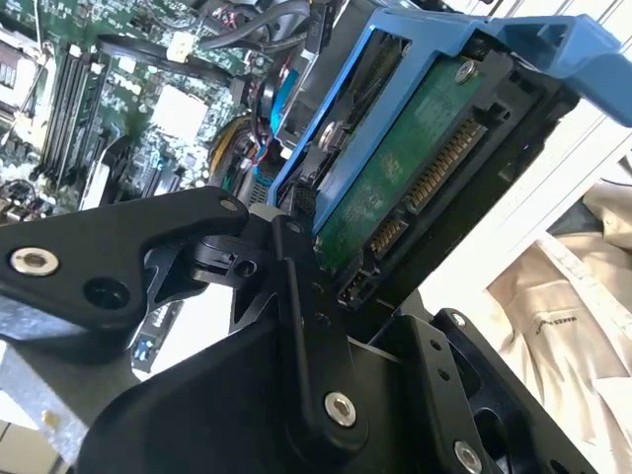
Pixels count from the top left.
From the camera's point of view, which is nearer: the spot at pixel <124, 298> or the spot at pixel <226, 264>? the spot at pixel <124, 298>
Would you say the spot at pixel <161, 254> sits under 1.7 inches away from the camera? no
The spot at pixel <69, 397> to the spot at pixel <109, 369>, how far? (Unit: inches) about 0.3 inches
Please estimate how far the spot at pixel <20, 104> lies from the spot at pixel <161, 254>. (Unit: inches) about 16.0 inches
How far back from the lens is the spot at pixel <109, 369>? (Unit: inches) about 2.6 inches
